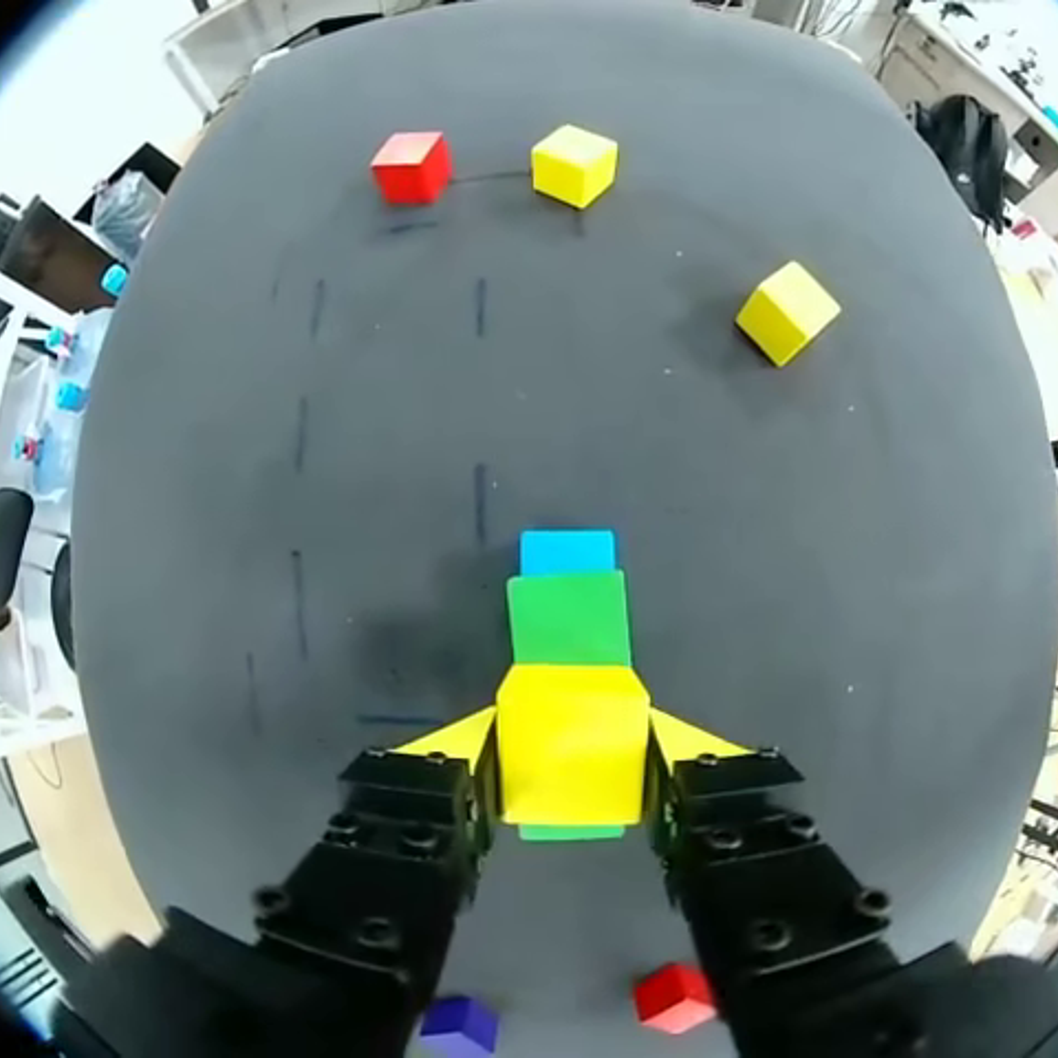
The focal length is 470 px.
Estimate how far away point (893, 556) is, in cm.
18.0
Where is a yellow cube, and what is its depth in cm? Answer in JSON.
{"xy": [792, 307], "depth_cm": 15.5}
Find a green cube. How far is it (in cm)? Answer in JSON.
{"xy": [571, 616], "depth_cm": 11.7}
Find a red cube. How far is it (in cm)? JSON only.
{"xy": [413, 159], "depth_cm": 15.9}
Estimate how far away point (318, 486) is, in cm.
17.7
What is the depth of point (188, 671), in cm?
16.8
